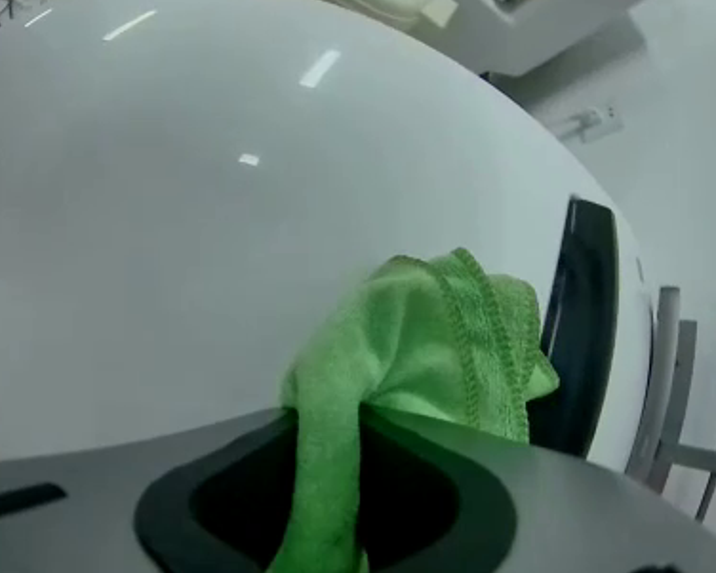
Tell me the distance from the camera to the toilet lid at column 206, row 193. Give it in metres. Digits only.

0.108

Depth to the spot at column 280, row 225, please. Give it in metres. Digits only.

0.117

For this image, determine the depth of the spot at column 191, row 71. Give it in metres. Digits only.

0.111

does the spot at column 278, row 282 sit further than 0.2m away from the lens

Nope

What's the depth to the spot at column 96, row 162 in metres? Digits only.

0.093

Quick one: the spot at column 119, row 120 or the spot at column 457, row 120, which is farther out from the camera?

spot at column 457, row 120

